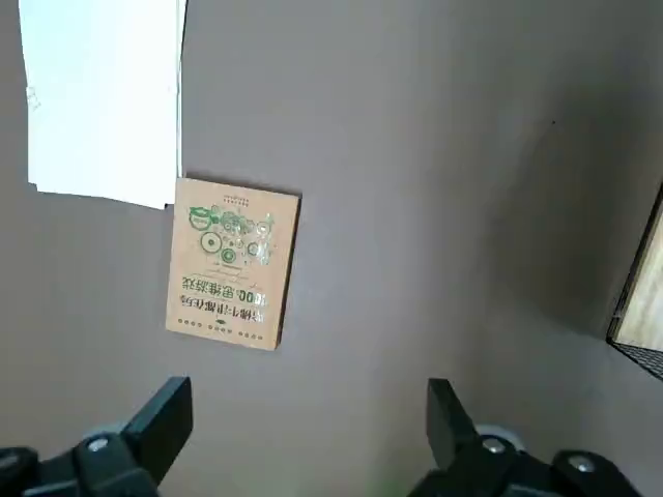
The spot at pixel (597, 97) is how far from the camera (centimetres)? 50 centimetres
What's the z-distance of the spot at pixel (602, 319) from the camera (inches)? 22 inches
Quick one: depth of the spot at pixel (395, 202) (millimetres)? 552 millimetres
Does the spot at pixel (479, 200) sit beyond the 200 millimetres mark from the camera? yes
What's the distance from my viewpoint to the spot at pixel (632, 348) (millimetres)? 551 millimetres
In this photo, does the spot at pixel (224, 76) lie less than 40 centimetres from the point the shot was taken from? no
